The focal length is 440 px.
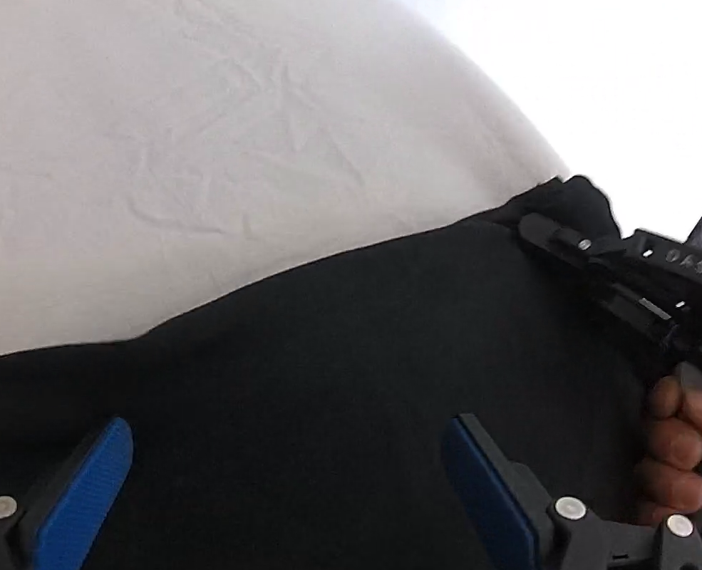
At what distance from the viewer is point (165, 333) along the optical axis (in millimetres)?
119

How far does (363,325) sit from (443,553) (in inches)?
3.30

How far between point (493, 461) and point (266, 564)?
0.067 m

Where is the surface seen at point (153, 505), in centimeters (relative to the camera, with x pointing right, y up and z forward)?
(-5.1, -5.9, 9.8)

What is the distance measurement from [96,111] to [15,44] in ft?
0.265

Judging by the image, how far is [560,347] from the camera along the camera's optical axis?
0.191 meters

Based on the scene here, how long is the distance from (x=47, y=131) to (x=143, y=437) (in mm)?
134

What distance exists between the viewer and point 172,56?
19.3cm

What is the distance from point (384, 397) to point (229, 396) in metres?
0.050

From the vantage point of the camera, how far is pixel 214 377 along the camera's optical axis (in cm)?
12.1

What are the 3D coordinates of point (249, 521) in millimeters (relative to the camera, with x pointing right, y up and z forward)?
(-26, -65, 105)

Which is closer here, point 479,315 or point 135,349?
point 135,349

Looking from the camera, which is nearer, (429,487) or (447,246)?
(429,487)

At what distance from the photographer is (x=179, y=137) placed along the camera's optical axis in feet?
0.564

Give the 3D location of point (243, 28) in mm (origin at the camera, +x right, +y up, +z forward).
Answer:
(-60, 156, 227)

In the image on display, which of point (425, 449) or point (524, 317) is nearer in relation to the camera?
point (425, 449)

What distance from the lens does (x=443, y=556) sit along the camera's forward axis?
0.406 feet

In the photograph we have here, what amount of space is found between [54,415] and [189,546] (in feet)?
0.168

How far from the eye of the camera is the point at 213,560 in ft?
0.313

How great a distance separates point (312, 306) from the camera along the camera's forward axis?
0.145 metres

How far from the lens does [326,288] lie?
0.151 meters
